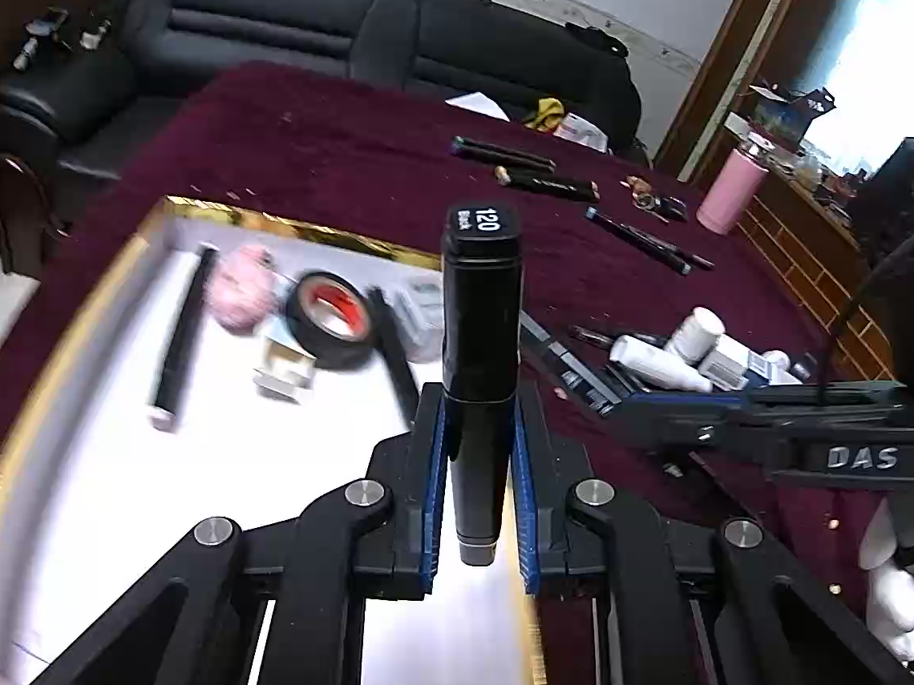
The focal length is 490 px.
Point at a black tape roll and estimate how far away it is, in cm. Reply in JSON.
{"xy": [325, 312], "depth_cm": 28.4}
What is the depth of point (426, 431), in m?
0.097
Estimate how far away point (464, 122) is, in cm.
70.3
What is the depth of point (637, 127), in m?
1.754
